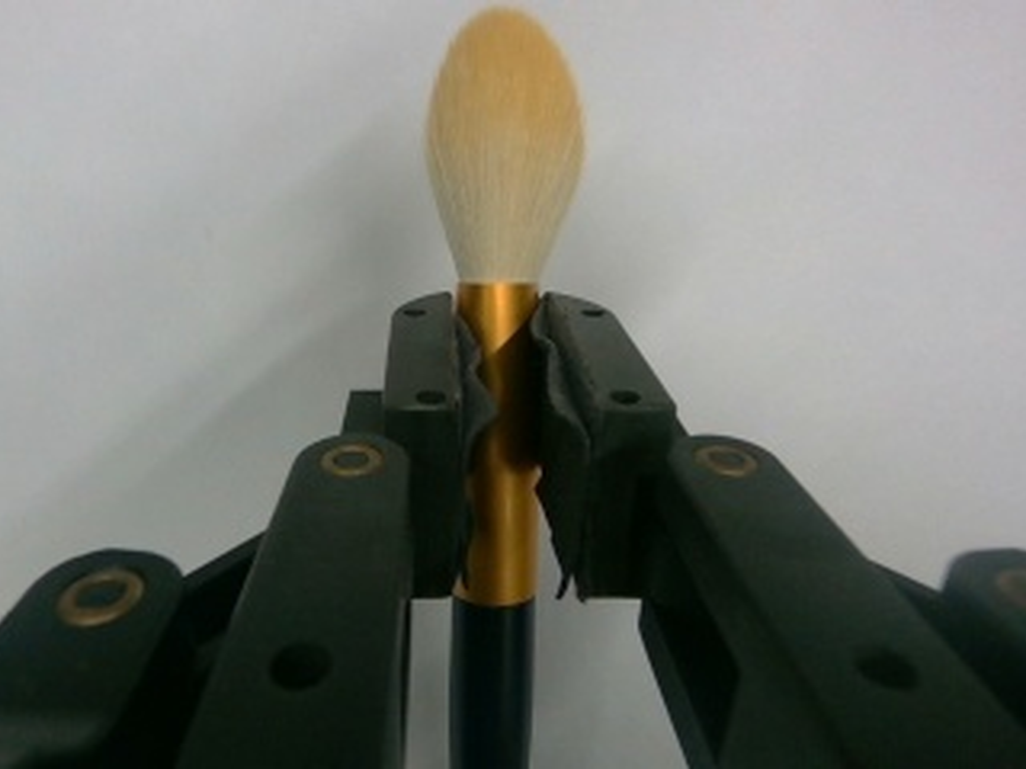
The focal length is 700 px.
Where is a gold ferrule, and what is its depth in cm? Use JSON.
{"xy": [498, 305], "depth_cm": 10.2}
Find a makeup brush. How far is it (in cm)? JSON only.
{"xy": [501, 126], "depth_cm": 9.6}
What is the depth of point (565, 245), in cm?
13.8
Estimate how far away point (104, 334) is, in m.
0.136
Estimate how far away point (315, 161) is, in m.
0.140
